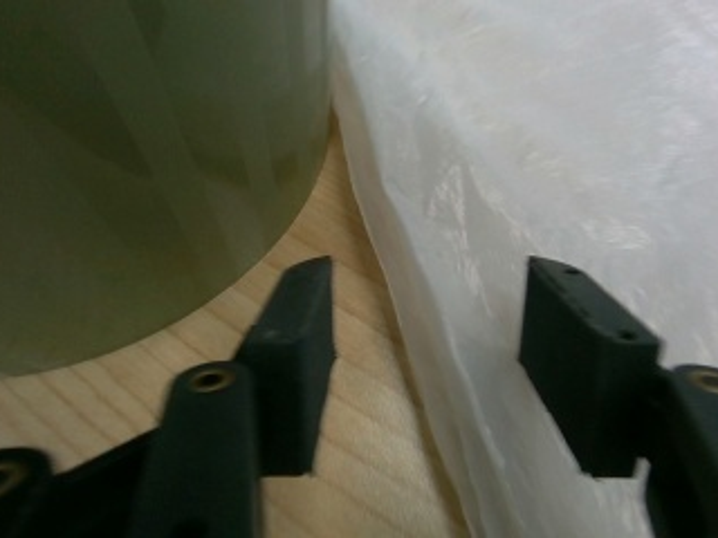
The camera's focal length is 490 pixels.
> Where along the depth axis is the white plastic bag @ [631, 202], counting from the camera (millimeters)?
~137 mm
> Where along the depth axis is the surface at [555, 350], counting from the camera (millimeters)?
~79 mm
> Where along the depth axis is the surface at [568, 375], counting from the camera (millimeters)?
~75 mm
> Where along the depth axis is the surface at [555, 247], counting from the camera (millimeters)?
~130 mm
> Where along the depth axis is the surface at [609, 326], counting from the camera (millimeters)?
~69 mm
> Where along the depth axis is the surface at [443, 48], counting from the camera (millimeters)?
~174 mm
